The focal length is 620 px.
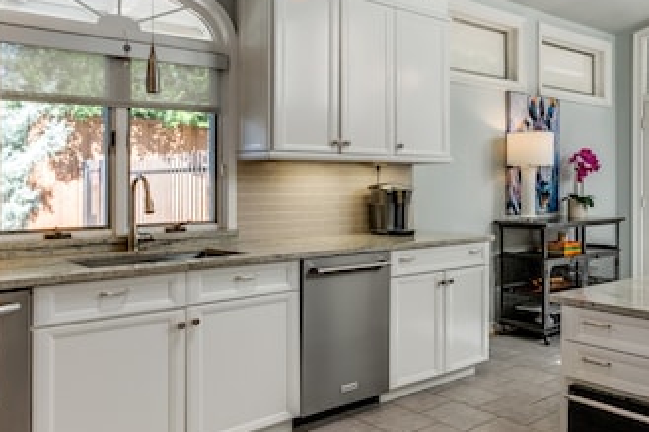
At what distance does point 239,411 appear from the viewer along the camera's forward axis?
2990 mm

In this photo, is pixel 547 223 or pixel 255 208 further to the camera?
pixel 547 223

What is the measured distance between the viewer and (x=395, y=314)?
3582mm

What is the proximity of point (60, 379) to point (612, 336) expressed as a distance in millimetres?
2139

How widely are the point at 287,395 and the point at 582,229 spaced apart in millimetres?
3349

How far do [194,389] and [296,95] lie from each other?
163cm

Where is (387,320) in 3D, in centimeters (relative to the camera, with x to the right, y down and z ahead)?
(36, 58, 354)

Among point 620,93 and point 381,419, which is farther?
point 620,93

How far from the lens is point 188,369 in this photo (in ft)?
9.19

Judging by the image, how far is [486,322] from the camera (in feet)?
13.5

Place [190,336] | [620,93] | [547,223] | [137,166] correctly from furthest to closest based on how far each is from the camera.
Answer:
[620,93], [547,223], [137,166], [190,336]

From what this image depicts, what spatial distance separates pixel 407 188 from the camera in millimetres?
4359

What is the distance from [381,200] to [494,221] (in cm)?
139

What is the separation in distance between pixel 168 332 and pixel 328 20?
1967 mm

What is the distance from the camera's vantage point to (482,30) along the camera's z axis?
501 centimetres

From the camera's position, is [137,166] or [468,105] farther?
[468,105]

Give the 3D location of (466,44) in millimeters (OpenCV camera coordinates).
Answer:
(1151, -1392, 4874)

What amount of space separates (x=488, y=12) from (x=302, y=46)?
217 centimetres

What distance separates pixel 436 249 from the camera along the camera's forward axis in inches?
148

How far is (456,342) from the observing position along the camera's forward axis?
394 cm

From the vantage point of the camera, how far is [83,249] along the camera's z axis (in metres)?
3.11

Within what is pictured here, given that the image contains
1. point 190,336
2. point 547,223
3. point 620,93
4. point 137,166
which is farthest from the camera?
point 620,93

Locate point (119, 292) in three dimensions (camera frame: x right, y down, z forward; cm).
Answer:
(-84, 31, 259)
